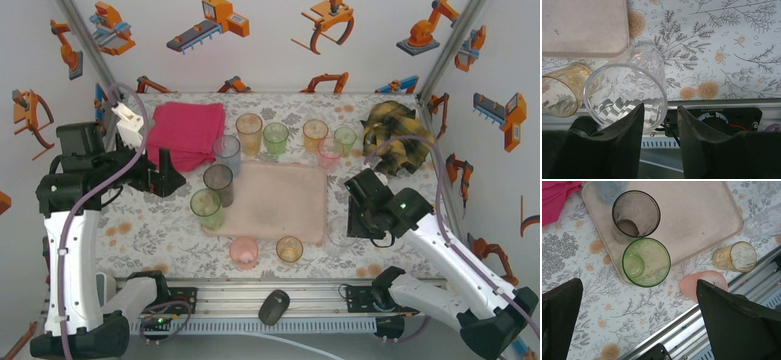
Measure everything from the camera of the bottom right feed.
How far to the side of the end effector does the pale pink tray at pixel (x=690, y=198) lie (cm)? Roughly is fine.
14 right
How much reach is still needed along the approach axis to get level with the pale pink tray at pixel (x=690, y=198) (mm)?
363
